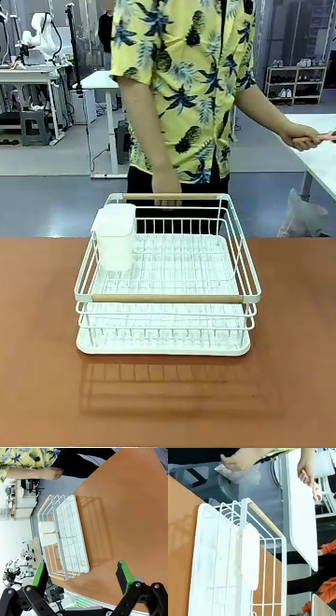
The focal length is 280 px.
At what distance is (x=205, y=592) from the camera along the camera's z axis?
2.277ft

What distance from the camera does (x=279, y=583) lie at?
1234 millimetres

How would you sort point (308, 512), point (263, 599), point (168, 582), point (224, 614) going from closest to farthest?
point (168, 582) → point (224, 614) → point (263, 599) → point (308, 512)

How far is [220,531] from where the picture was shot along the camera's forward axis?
788 millimetres

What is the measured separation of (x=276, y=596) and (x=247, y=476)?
919 mm

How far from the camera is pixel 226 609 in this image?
758mm

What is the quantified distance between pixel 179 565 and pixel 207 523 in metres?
0.168

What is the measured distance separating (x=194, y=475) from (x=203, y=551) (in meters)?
1.276

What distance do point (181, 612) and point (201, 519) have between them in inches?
9.85

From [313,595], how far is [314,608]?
111 mm

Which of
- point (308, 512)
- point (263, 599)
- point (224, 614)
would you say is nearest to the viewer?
point (224, 614)

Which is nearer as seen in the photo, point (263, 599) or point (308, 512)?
point (263, 599)

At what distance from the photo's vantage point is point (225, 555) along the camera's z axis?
31.50 inches

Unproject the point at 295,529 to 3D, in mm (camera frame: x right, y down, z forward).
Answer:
(240, -17, 1525)

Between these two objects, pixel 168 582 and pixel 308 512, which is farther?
pixel 308 512

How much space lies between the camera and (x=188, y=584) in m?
0.640

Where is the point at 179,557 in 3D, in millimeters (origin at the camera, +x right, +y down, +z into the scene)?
(-168, 58, 624)

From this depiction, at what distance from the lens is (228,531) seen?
82.2cm

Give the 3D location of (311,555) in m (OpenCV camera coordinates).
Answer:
(0.374, 0.144, 1.715)

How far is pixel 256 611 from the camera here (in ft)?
3.131

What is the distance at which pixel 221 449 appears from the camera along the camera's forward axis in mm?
942

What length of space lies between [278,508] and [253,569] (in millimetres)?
2054
